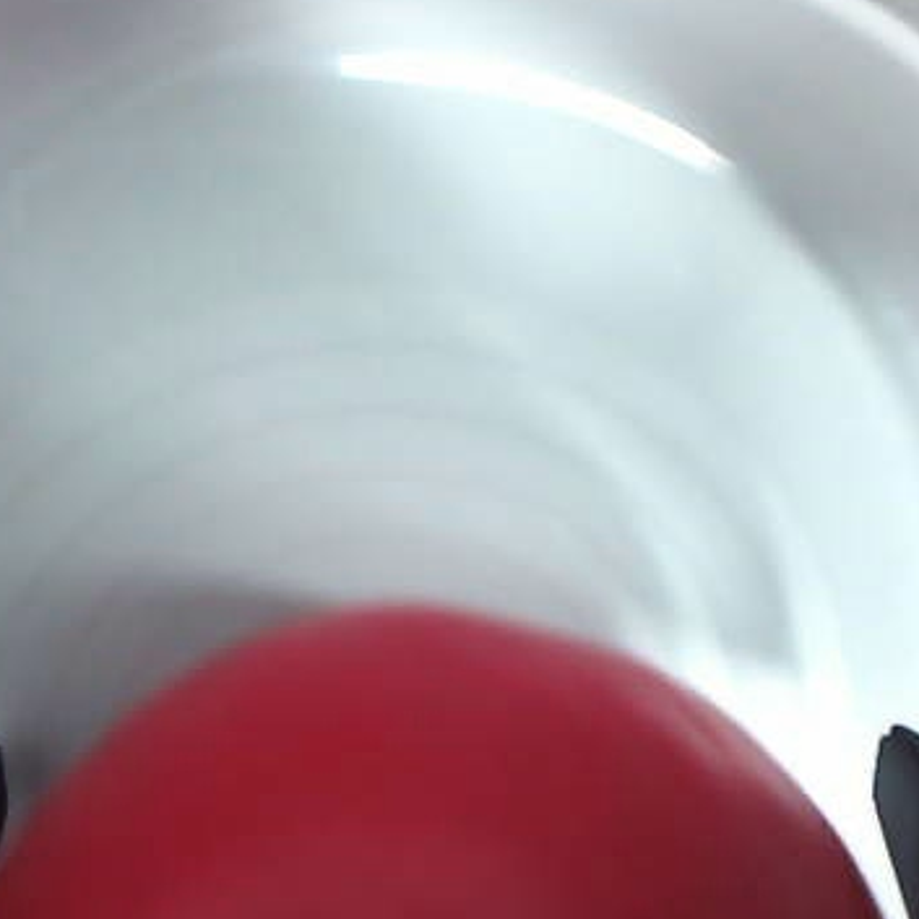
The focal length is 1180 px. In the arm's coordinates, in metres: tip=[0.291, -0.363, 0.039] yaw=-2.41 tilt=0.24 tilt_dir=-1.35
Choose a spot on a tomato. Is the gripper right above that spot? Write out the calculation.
Tomato: pixel (425, 902)
Going straight down, the gripper lands at: (453, 766)
Gap right in the picture ≈ -0.006 m
Gap up in the picture ≈ 0.002 m
Picture right, in the arm's axes = (cos(yaw), sin(yaw)) = (cos(-2.41), sin(-2.41)) = (-0.744, -0.668)
Picture up, in the arm's axes = (-sin(yaw), cos(yaw)) = (0.668, -0.744)
Move = gap right × picture right + gap up × picture up = -0.006 × (-0.744, -0.668) + 0.002 × (0.668, -0.744) = (0.006, 0.003) m
Goal = tip + move = (0.291, -0.363) + (0.006, 0.003) = (0.297, -0.360) m
Distance to move = √(0.006² + 0.003²) = 0.007 m
Lined up (within 0.02 m)? 0.007 < 0.02, so yes
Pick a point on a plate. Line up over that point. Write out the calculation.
Plate: pixel (376, 246)
Going straight down, the gripper lands at: (453, 766)
Gap right in the picture ≈ -0.007 m
Gap up in the picture ≈ 0.053 m
Picture right, in the arm's axes = (cos(yaw), sin(yaw)) = (cos(-2.41), sin(-2.41)) = (-0.744, -0.668)
Picture up, in the arm's axes = (-sin(yaw), cos(yaw)) = (0.668, -0.744)
Move = gap right × picture right + gap up × picture up = -0.007 × (-0.744, -0.668) + 0.053 × (0.668, -0.744) = (0.041, -0.035) m
Goal = tip + move = (0.291, -0.363) + (0.041, -0.035) = (0.332, -0.398) m
Distance to move = √(0.041² + (-0.035)²) = 0.054 m
Lined up before moving (within 0.02 m)? 0.054 ≥ 0.02, so no
